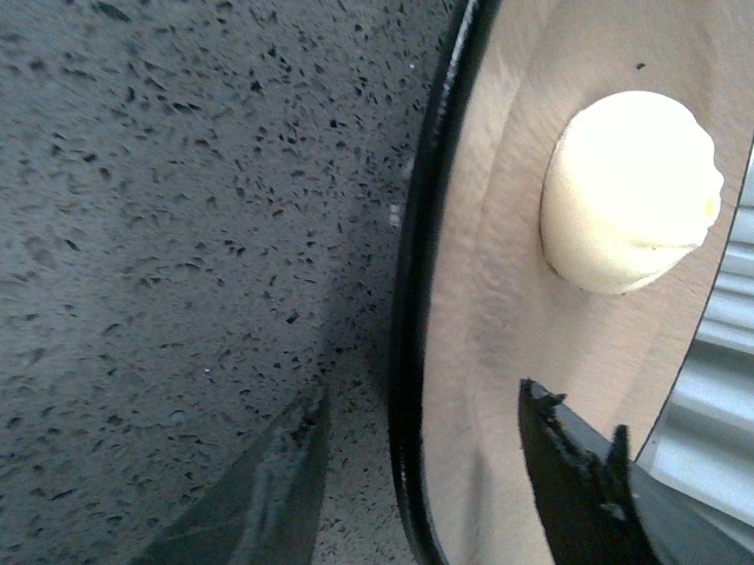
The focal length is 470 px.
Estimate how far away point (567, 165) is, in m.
0.12
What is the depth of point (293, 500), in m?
0.07
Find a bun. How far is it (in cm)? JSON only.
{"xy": [632, 195], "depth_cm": 11.6}
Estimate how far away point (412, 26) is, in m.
0.12
